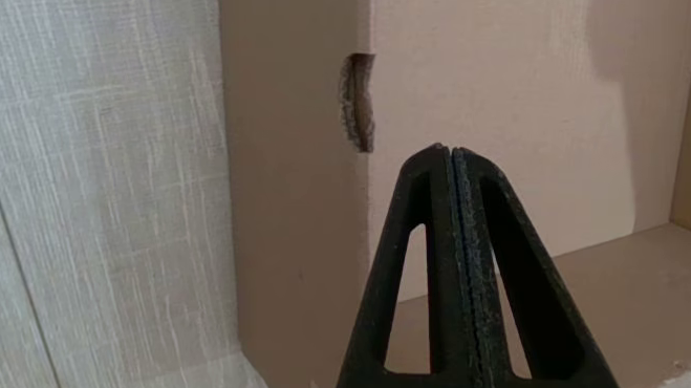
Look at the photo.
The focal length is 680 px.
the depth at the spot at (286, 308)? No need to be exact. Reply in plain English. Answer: The spot at (286, 308) appears at a camera distance of 10 inches.
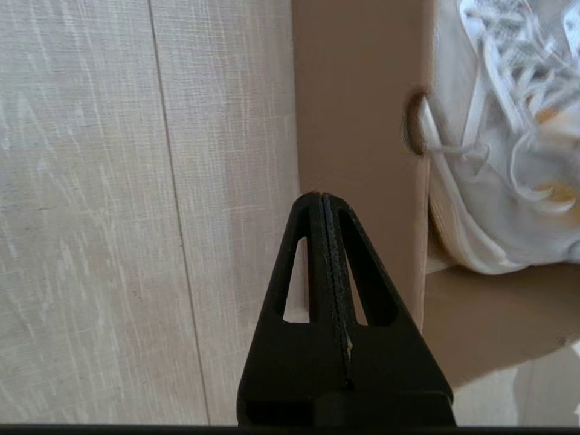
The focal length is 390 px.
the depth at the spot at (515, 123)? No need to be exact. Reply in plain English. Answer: The spot at (515, 123) appears at a camera distance of 9 inches.
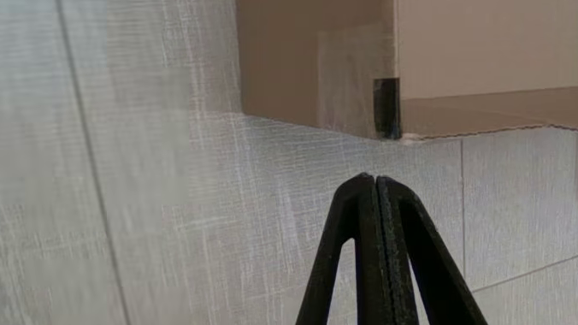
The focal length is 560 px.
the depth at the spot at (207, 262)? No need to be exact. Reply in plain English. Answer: The spot at (207, 262) appears at a camera distance of 10 inches.
